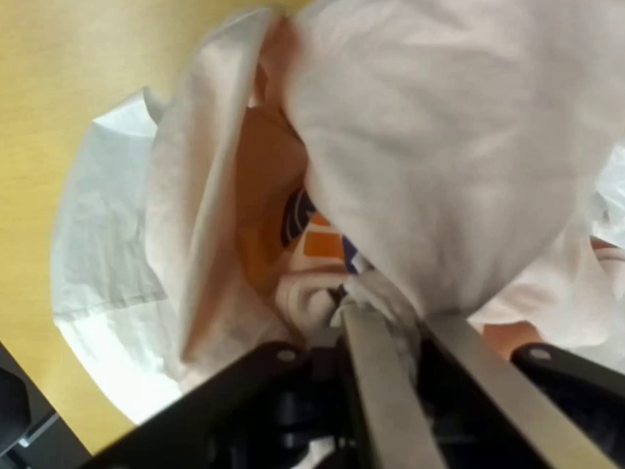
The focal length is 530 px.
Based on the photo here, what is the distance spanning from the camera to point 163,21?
35.6cm

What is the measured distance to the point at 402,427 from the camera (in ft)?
0.29

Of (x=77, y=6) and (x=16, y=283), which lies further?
(x=16, y=283)

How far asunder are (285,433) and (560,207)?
0.09 m

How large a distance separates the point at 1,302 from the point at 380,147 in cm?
62.7

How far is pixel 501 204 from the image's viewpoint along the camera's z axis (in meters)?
0.13

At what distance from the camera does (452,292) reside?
0.13m

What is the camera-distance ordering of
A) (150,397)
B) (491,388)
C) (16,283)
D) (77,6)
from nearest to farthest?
(491,388), (150,397), (77,6), (16,283)

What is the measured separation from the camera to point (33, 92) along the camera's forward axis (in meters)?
0.42

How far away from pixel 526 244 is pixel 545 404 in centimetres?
4.6

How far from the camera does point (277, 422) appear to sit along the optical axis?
115 mm

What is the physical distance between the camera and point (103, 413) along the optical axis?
705mm

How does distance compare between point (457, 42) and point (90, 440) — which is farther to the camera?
point (90, 440)

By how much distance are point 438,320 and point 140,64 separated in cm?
32.8

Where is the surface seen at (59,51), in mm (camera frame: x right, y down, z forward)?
(-191, -139, 390)

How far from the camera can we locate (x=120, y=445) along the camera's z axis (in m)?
0.08

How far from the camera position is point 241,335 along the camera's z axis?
0.467ft

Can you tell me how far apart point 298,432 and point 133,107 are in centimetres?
22.0

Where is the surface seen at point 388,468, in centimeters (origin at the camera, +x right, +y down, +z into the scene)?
(1.1, 3.3, 7.5)

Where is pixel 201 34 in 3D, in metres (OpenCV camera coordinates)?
(-0.076, -0.136, 0.356)

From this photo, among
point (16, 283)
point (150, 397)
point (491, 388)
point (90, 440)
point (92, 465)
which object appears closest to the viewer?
point (92, 465)

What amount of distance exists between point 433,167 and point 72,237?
0.22 metres
